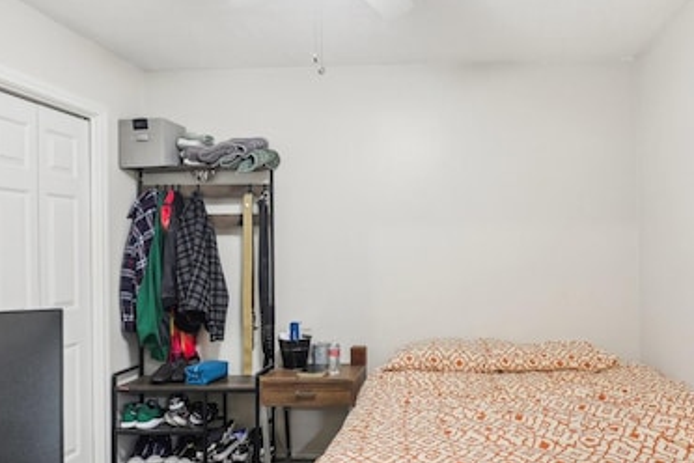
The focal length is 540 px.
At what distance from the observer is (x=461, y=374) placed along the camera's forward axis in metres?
2.75

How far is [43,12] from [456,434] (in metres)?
2.71

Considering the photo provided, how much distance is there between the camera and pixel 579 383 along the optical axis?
2437mm

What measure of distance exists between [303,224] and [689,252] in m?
2.20

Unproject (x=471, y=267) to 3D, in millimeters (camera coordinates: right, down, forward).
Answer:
(778, 227, 3278)

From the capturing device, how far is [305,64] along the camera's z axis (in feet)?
11.4

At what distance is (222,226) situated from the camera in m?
3.55

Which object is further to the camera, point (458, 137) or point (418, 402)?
point (458, 137)

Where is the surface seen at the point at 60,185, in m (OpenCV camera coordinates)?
(-1.44, -0.23, 3.06)

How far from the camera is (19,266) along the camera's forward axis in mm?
2759

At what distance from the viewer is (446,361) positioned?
2837 mm

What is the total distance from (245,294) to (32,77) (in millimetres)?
1485

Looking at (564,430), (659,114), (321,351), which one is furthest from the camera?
(321,351)

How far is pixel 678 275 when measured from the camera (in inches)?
99.0

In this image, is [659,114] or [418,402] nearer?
[418,402]

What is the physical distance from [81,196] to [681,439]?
3095 mm

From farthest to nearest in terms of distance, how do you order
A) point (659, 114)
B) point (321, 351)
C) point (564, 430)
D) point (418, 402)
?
point (321, 351), point (659, 114), point (418, 402), point (564, 430)

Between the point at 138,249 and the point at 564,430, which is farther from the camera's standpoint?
the point at 138,249

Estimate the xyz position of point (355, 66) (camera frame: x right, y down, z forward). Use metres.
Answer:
(0.08, -1.02, 3.47)

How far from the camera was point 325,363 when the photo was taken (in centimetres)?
325

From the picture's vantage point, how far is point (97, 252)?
3.25 meters

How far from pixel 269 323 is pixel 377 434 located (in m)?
1.53

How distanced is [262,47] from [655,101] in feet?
7.24
